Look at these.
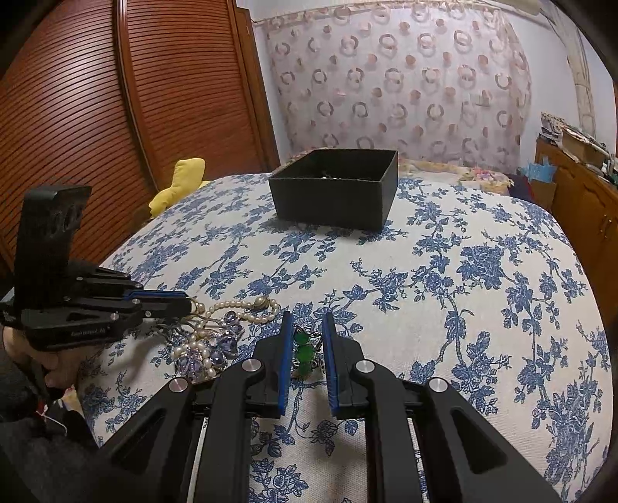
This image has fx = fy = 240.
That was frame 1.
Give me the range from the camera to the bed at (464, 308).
Close to 0.15m.
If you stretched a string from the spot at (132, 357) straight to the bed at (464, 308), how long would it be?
Roughly 0.28m.
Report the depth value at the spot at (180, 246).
Looks like 0.29m.
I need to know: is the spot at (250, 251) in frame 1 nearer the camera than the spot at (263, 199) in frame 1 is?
yes
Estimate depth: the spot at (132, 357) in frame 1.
Somewhere near 0.16m.
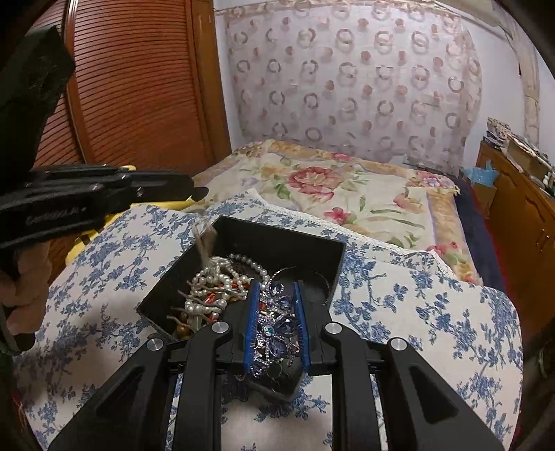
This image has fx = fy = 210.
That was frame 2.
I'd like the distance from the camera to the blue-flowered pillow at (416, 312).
Looks like 0.17m.
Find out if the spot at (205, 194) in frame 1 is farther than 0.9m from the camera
no
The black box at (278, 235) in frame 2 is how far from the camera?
Maybe 0.20m.
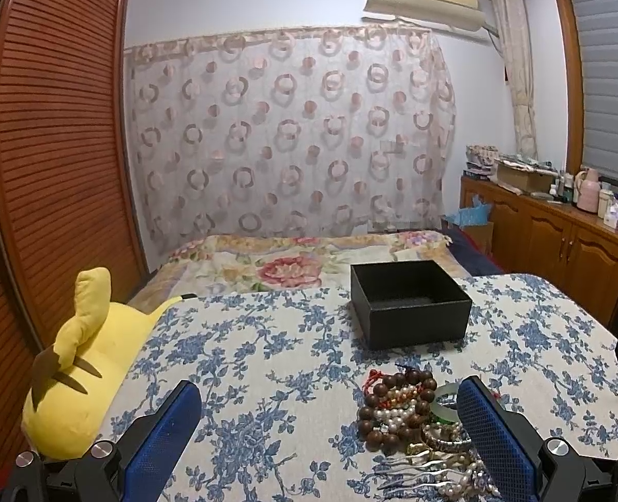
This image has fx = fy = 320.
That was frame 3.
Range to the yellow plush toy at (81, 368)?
It's 0.45m away.
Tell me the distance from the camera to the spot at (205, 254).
About 1.37m.
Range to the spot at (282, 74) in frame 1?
It's about 1.73m away.
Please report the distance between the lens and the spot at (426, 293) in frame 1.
Estimated at 0.17m.
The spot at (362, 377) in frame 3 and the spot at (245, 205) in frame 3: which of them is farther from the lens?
The spot at (245, 205) in frame 3.
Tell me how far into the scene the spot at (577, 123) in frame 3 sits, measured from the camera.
Roughly 1.38m from the viewpoint.
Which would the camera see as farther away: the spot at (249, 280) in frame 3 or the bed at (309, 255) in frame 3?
The bed at (309, 255) in frame 3 is further away.
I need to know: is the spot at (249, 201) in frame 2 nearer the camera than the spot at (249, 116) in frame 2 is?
yes
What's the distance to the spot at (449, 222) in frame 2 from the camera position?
About 0.67m from the camera.
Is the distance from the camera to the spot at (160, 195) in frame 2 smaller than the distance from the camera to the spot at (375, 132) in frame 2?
yes
